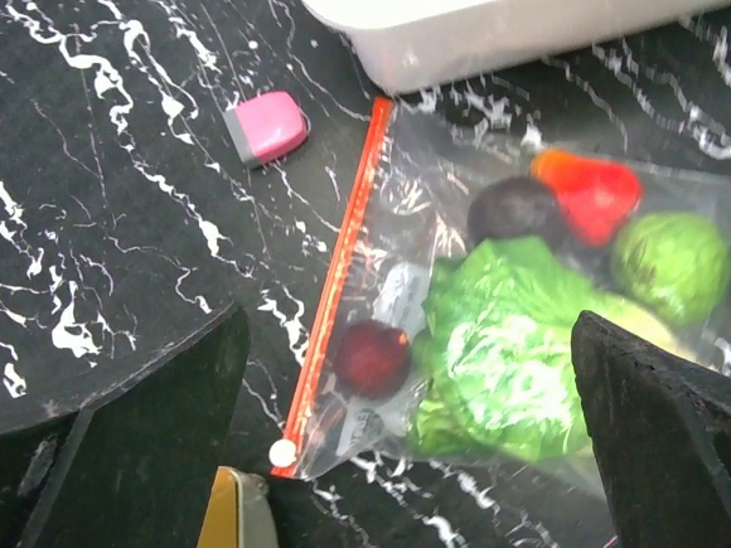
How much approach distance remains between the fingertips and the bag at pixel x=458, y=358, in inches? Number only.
2.5
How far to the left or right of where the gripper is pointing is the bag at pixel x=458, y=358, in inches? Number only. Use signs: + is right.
1.0
